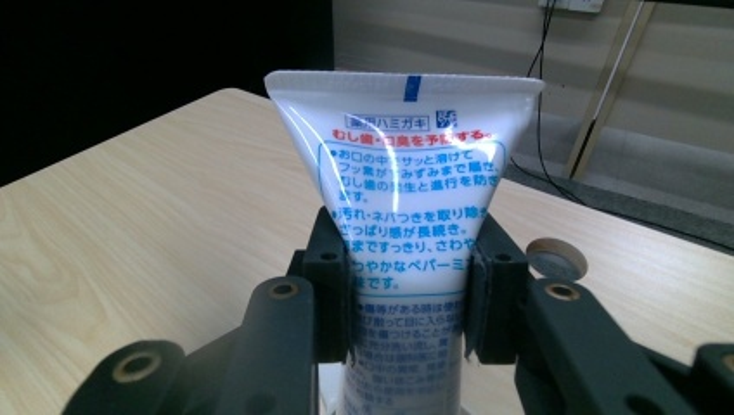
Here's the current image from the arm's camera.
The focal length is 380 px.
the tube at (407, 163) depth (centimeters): 8
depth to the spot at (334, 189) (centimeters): 8
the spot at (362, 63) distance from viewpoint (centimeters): 165
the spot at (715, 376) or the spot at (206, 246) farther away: spot at (206, 246)
